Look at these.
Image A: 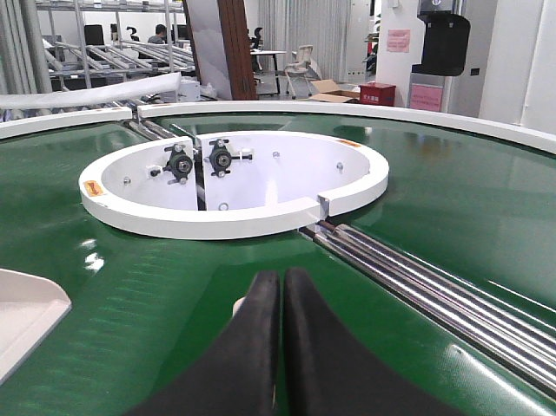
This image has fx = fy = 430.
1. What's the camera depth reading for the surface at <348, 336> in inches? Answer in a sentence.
It's 3.3 in away.
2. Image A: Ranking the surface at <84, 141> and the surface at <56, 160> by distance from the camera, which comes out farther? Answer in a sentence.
The surface at <84, 141> is more distant.
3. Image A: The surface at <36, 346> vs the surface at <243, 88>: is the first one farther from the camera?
no
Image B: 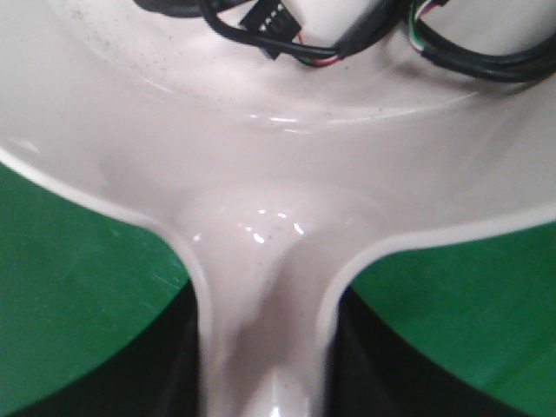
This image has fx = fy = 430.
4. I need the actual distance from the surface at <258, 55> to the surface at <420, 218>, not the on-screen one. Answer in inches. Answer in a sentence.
They're about 3.1 in apart.
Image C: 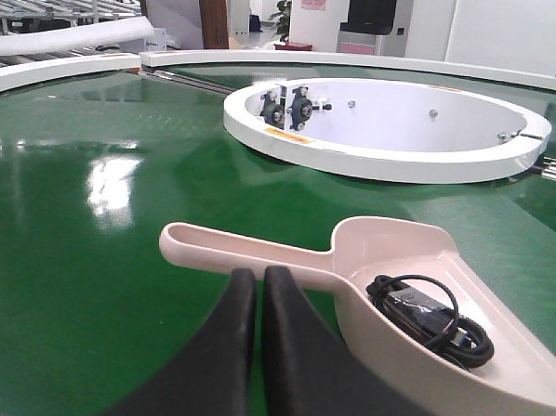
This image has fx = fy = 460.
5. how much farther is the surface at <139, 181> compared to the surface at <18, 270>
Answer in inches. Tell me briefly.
Looks like 7.4 in.
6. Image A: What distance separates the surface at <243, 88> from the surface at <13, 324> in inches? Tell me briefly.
Around 69.9 in, point to point.
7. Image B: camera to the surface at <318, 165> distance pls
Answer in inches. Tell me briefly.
Depth: 5.3 in.
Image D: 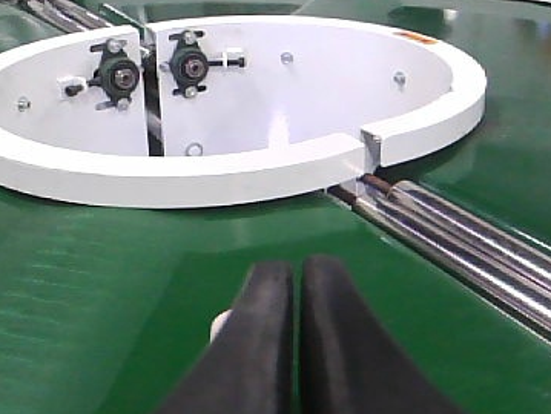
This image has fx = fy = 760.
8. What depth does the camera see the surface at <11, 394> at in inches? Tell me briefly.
18.5 in from the camera.
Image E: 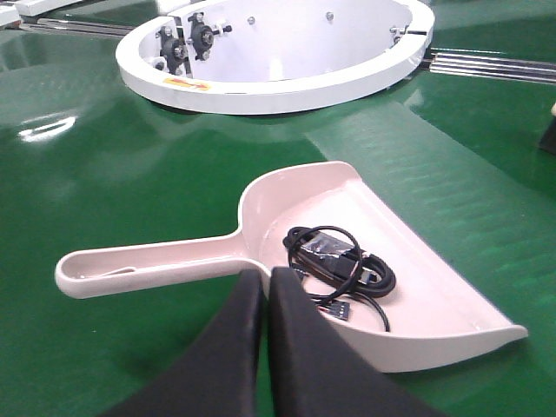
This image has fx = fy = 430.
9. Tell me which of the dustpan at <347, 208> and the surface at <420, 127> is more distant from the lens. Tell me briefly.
Looks like the surface at <420, 127>.
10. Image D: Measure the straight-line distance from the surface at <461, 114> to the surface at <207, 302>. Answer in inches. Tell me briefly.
Around 14.8 in.
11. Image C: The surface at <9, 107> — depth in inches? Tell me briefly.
Somewhere near 34.0 in.
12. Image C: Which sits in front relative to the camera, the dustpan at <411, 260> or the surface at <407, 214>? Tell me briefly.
Looks like the dustpan at <411, 260>.
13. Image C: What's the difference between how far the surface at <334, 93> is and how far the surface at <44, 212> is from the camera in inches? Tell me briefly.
Just about 25.3 in.
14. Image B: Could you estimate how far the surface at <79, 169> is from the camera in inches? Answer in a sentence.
I'd say 4.5 in.
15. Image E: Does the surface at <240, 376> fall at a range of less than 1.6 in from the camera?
no
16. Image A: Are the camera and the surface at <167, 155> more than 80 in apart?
no
